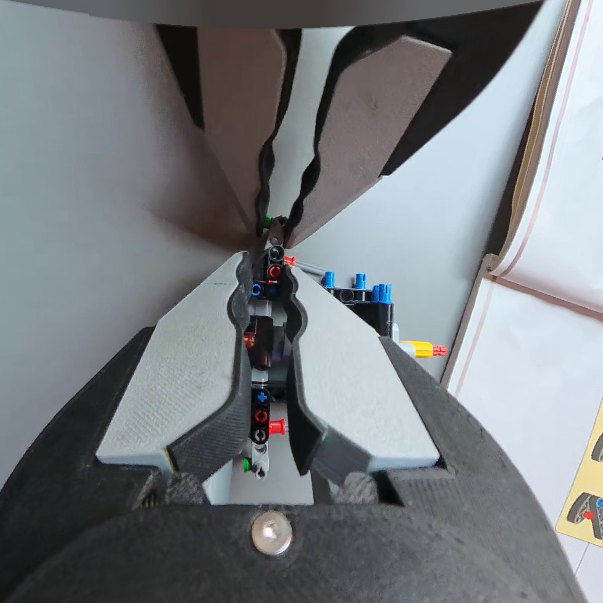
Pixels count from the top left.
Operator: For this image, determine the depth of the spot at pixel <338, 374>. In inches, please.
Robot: 3.3
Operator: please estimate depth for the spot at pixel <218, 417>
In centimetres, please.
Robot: 6.9
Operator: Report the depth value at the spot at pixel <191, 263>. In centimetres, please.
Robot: 16.8
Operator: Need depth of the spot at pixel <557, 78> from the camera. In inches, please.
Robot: 7.2
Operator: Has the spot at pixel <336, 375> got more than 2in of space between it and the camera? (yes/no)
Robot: Yes
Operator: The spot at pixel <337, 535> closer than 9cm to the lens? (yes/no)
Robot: Yes
